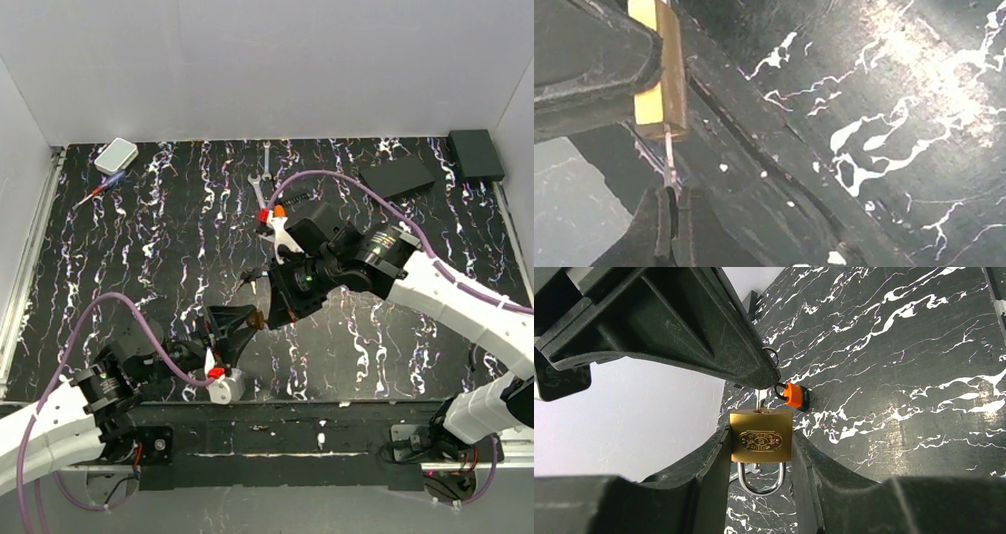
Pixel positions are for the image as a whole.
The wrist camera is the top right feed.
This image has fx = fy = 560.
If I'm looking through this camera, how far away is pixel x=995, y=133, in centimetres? 32.2 cm.
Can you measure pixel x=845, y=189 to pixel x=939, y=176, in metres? 0.059 m.
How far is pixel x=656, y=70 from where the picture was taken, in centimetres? 12.5 cm.
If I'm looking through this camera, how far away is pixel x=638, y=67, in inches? 4.8 in.
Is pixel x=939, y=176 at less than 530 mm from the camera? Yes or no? Yes.
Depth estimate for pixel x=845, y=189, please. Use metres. 0.372 m.
